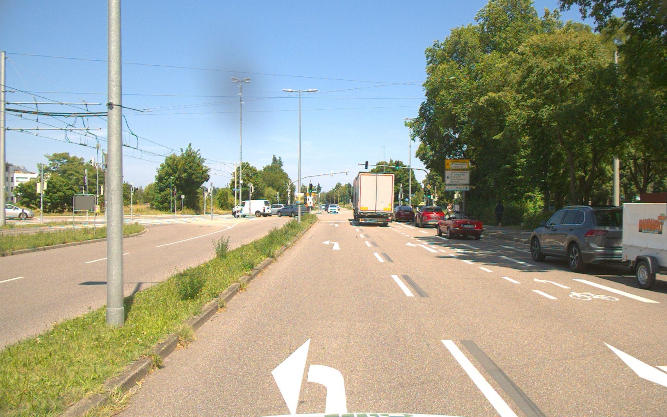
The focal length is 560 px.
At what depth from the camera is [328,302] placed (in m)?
8.85

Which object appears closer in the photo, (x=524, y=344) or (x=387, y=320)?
(x=524, y=344)

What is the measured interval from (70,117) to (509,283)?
25159mm

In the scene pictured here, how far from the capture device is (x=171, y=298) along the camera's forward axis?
821 centimetres

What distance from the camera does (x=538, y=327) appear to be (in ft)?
23.8

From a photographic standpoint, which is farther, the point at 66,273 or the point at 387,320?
the point at 66,273

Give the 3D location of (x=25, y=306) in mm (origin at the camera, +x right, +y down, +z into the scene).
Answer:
(-4778, 1467, 8538)

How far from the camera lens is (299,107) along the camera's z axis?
124 ft

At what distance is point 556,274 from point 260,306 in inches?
319

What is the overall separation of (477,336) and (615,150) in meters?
26.1

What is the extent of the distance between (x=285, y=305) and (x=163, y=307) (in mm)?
1793

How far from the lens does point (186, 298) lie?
8.21 meters

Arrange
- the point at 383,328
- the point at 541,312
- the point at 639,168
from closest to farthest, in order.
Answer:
1. the point at 383,328
2. the point at 541,312
3. the point at 639,168

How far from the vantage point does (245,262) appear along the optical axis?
12050 millimetres

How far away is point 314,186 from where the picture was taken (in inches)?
2092

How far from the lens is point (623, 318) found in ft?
26.2

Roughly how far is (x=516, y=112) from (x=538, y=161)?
5.80 meters

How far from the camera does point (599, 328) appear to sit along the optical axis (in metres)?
7.27

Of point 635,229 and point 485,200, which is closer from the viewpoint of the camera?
point 635,229

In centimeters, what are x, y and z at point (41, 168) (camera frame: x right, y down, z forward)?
(-2324, -271, 4379)

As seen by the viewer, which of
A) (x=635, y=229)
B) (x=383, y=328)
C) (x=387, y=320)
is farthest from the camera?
(x=635, y=229)

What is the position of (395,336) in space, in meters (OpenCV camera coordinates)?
(0.67, 1.49, 6.69)

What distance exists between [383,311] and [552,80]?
2544 centimetres
